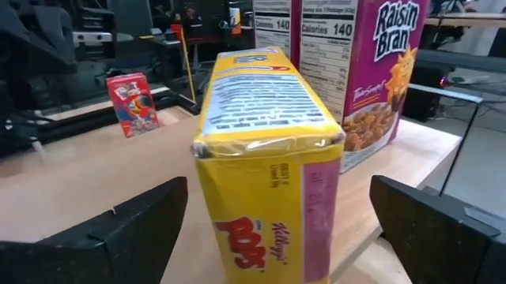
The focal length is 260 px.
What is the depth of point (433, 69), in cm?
214.4
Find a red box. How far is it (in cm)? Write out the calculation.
Pixel: (127, 86)
Edge pixels: (114, 109), (151, 98)
Size in pixels = sqrt((151 - 114)^2 + (109 - 98)^2) = 39 px
True size: about 7.4 cm
Depth = focal length * true size / size in pixels = 260 * 7.4 / 39 = 49.3 cm
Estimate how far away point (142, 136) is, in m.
0.223
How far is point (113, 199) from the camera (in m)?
0.152
